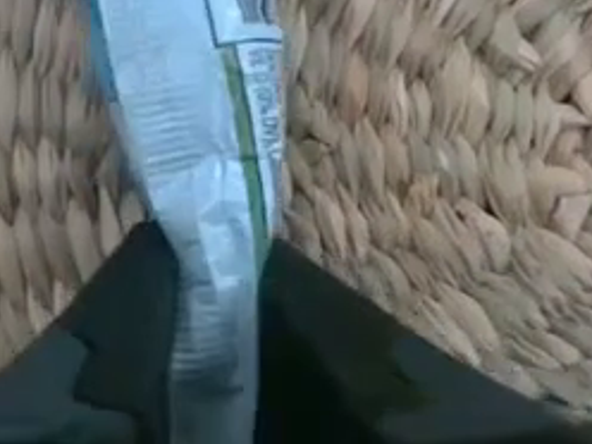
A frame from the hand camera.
**I want to know how far point (583,290) is from the camera. Use centimeters.**
roughly 13.6 centimeters

**What's the z-distance of point (51,146) from the camera, in centimeters?**
roughly 11.9 centimeters

**Depth-wise, which is further back, point (125,287) or point (559,325)?**
point (559,325)

